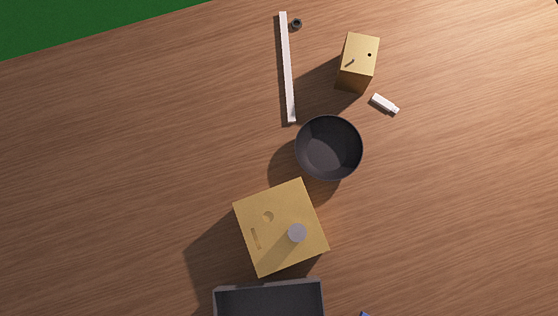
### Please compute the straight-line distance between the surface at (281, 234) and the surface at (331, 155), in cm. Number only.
17.2

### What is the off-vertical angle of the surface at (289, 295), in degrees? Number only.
90

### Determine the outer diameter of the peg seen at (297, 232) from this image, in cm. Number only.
2.6

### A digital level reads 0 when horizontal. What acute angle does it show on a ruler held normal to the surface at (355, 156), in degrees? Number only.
36

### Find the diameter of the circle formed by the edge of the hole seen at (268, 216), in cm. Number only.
1.7

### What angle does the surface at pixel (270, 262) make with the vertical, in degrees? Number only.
90

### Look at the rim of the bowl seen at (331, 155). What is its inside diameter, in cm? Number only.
11.4

